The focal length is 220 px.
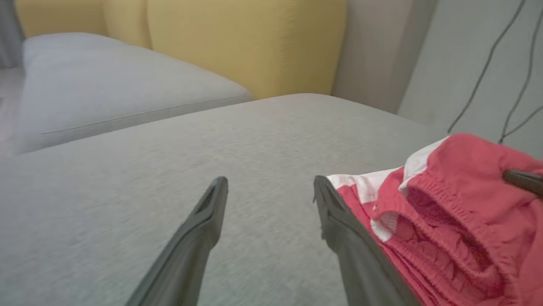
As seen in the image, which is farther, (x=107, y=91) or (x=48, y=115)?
(x=107, y=91)

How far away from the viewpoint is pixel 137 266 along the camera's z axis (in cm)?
12.2

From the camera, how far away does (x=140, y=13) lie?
1357 mm

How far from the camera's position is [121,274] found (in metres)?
0.117

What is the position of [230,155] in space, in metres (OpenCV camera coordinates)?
(-0.043, 0.003, 0.228)

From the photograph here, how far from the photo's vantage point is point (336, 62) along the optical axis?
75.8 cm

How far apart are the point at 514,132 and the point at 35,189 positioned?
1.128 meters

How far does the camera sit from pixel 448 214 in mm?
159

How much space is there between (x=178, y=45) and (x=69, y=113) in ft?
2.804

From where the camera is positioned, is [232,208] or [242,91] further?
[242,91]

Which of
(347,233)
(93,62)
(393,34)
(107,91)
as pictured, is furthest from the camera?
(393,34)

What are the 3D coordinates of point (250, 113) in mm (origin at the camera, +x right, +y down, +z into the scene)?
(-33, -61, 342)

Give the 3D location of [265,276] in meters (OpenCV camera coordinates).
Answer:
(-0.003, 0.075, 0.128)

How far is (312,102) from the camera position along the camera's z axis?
425mm

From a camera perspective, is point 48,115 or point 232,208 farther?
point 48,115

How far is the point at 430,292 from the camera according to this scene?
5.39 inches

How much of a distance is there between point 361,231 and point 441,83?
1037 millimetres

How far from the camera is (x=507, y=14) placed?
649 mm

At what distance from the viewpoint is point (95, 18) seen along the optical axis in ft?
6.507

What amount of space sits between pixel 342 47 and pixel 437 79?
1.287 ft

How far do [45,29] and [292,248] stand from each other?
111.82 inches

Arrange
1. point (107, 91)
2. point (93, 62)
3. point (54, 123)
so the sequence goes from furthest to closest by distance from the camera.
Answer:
point (93, 62) → point (107, 91) → point (54, 123)

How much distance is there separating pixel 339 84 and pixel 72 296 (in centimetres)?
94.4
